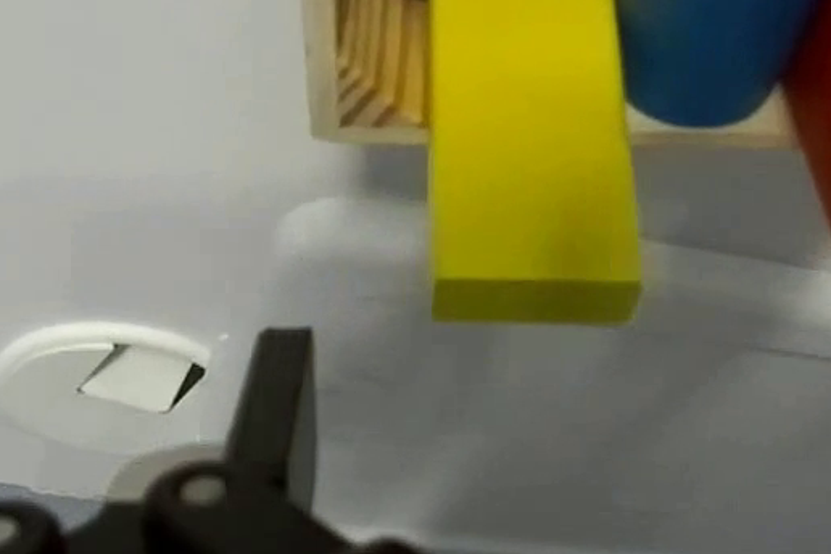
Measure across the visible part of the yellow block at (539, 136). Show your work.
Actual size ≈ 2.9 cm
Opposite edges: (429, 136), (627, 136)
Size in pixels = 627 − 429 = 198 px
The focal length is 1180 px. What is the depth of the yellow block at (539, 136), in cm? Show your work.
Depth = focal length × actual size ÷ size in pixels = 1180 × 2.9 ÷ 198 = 17.3 cm
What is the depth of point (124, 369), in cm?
36.4
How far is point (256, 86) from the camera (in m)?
0.269
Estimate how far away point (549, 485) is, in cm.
41.6
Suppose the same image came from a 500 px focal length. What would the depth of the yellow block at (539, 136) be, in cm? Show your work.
Depth = focal length × actual size ÷ size in pixels = 500 × 2.9 ÷ 198 = 7.3 cm
